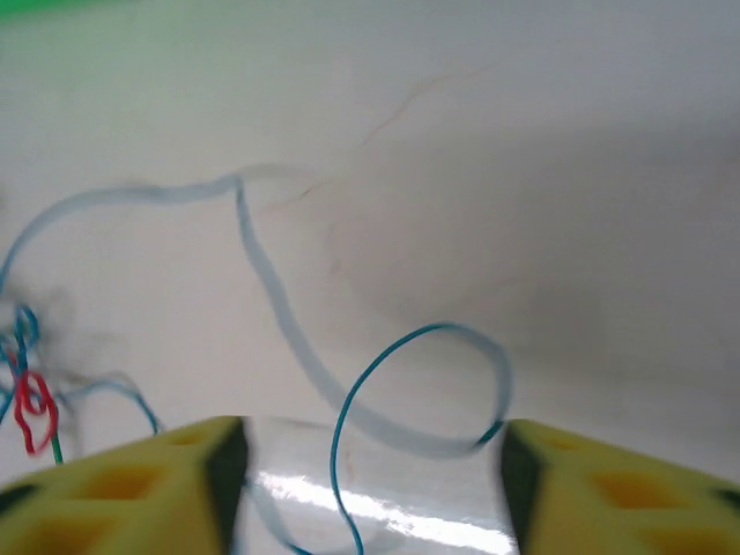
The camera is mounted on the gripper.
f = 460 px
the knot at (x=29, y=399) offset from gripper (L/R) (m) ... left: 0.18
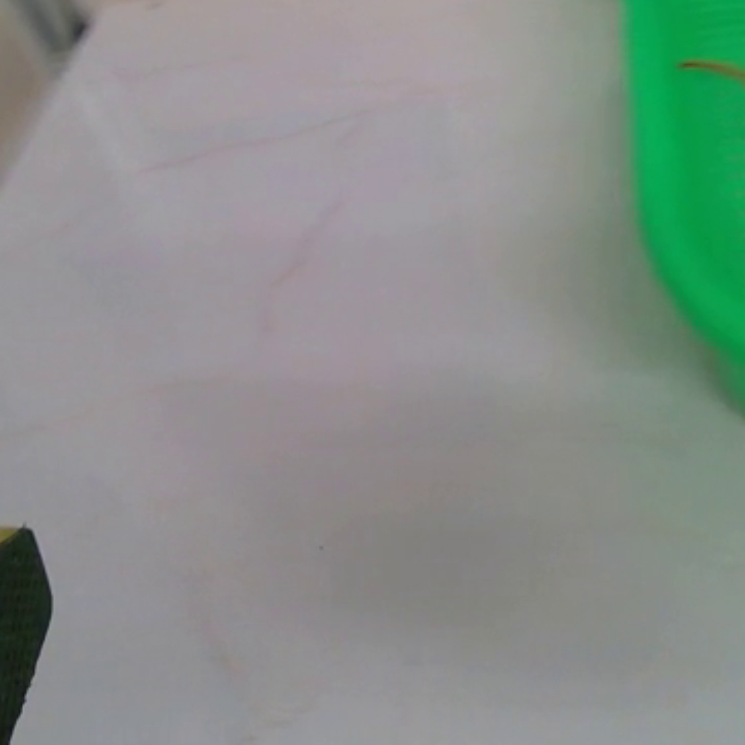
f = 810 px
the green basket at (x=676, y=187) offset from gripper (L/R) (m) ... right: 0.07
